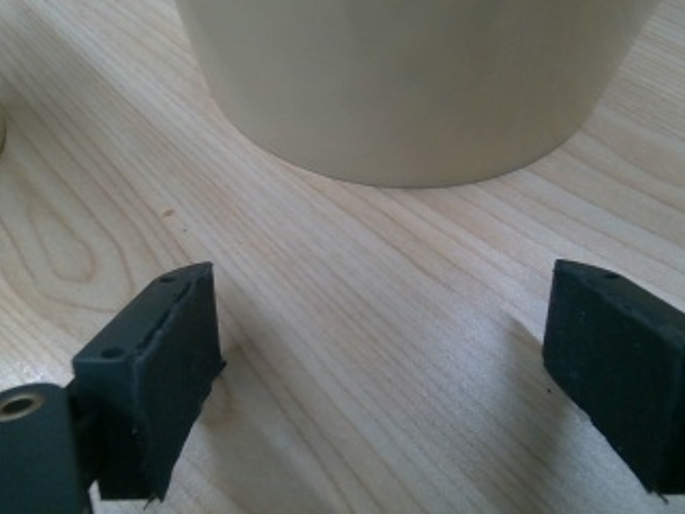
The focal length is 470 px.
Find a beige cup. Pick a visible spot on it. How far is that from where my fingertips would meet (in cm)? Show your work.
Where the fingertips would meet: at (378, 283), depth ≈ 11.2 cm
Beige cup: at (403, 93), depth ≈ 10.0 cm
Ahead = object depth - fingertip depth = 10.0 - 11.2 = -1.2 cm
Right of the fingertips ≈ 0.4 cm
Down from the fingertips ≈ -4.2 cm
Distance = √(ahead² + right² + down²) = √((-1.2)² + 0.4² + (-4.2)²) = 4.4 cm
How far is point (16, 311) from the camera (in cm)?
10.9
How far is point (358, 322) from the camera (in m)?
0.108
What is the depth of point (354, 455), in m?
0.094
